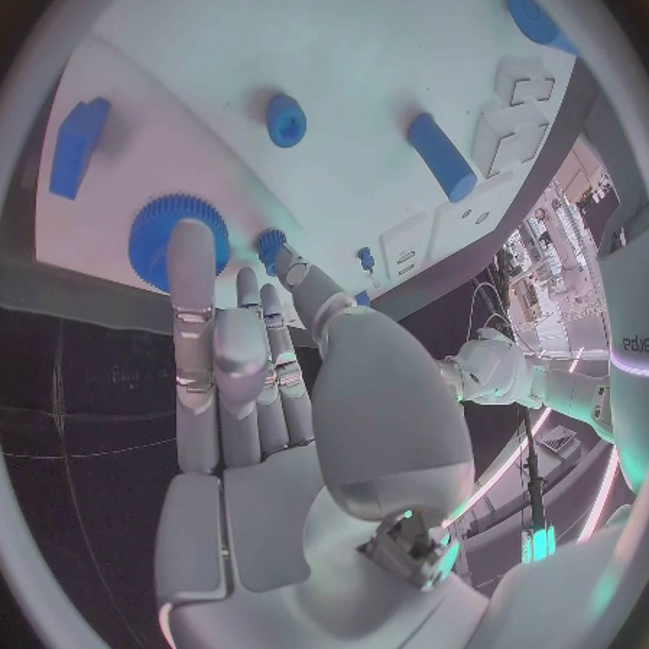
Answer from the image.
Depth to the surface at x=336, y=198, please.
11.3 cm.

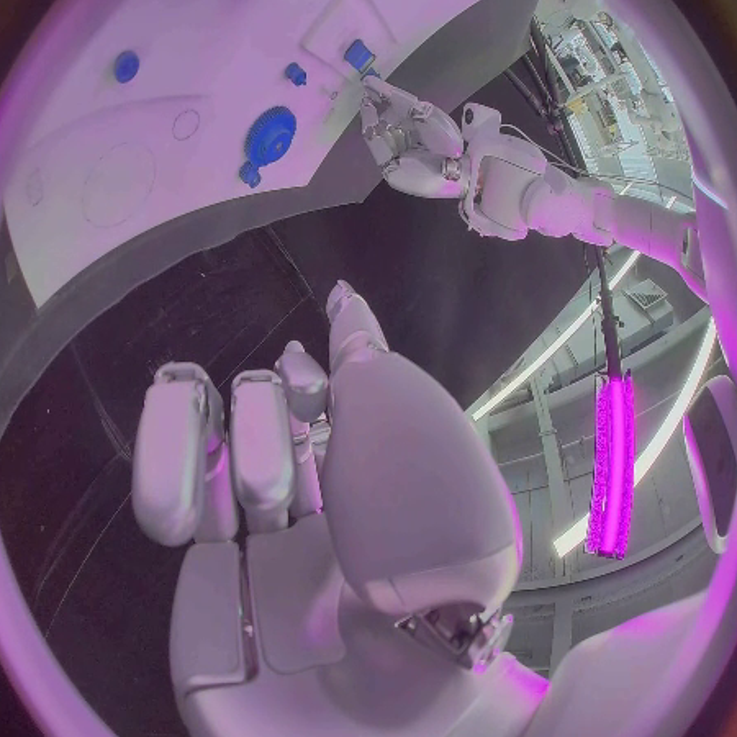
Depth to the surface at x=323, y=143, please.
27.0 cm.

